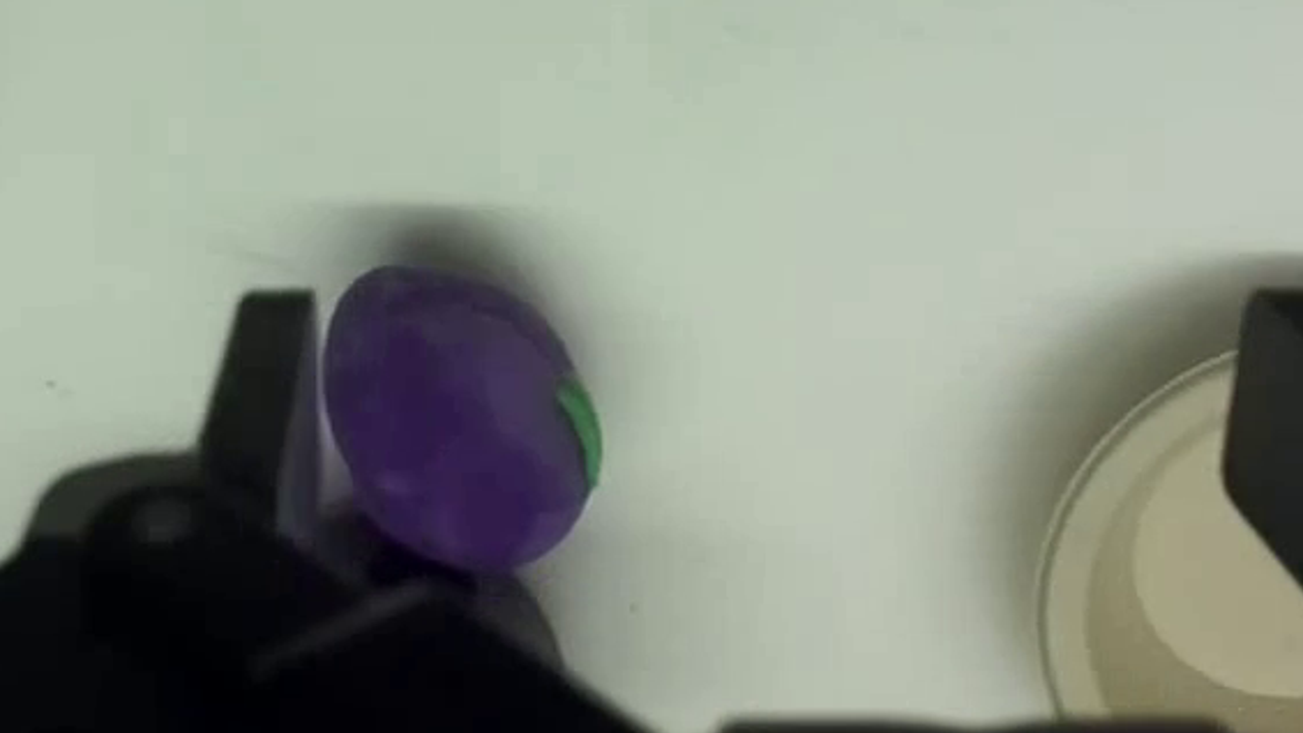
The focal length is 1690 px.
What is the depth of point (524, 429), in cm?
44.0
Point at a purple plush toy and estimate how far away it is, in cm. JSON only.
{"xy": [462, 420], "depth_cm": 43.9}
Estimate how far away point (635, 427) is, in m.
0.499
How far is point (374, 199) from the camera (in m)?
0.494
